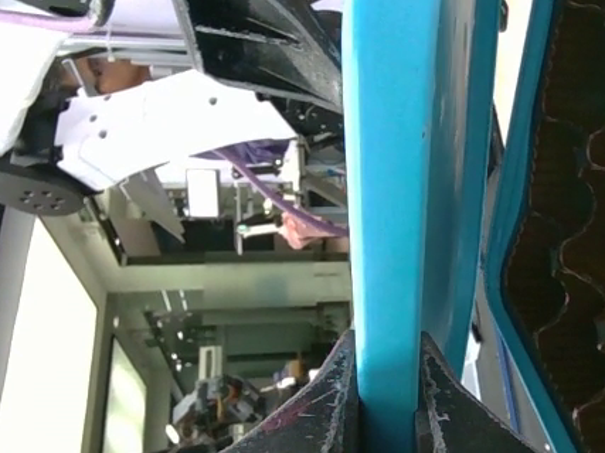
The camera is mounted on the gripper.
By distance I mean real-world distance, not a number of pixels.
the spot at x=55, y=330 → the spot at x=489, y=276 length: 4756 mm
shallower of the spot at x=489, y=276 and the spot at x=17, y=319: The spot at x=489, y=276
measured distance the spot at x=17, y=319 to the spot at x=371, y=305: 4567 mm
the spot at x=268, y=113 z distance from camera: 482 mm
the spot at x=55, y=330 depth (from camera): 4625 mm
